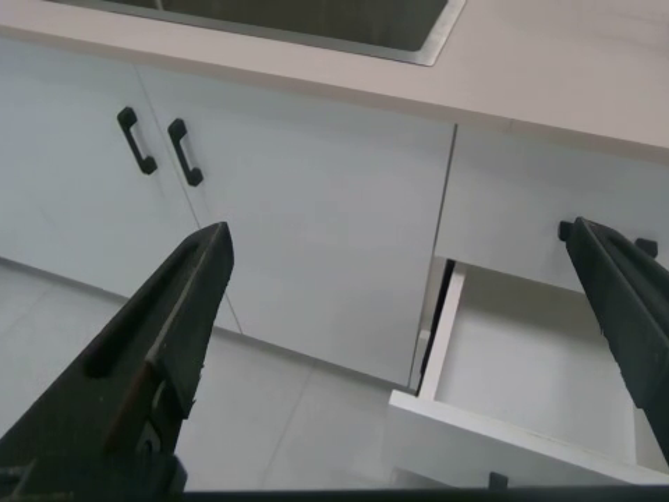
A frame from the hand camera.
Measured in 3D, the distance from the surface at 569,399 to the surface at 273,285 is 50 cm.
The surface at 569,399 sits 65 cm from the camera.
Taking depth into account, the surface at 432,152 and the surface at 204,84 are 26 cm apart.
